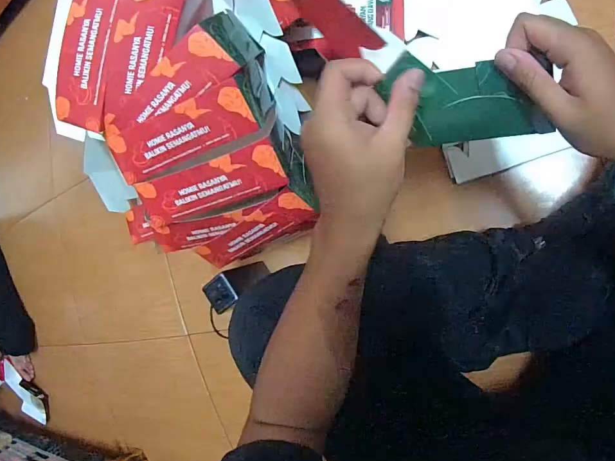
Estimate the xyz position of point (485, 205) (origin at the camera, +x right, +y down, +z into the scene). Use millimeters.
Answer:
(260, -34, 537)

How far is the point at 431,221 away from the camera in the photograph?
0.555 m

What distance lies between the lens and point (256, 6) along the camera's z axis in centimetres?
38.9

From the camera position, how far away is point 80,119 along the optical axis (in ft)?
1.143

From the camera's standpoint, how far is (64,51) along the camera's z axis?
0.311 m

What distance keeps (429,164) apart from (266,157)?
279mm

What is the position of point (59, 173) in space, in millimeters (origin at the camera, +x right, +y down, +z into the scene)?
(-682, -135, 914)

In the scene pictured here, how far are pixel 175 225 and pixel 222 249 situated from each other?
0.070m

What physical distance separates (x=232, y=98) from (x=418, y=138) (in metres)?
0.175

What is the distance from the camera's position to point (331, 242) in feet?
0.953

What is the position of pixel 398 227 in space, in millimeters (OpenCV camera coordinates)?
(132, -3, 565)

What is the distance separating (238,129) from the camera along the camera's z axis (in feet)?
1.205

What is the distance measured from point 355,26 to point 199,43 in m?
0.251

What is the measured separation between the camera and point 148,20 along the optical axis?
30.9 centimetres

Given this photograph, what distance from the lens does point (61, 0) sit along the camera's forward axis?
393 millimetres

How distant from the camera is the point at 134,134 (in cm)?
37.1
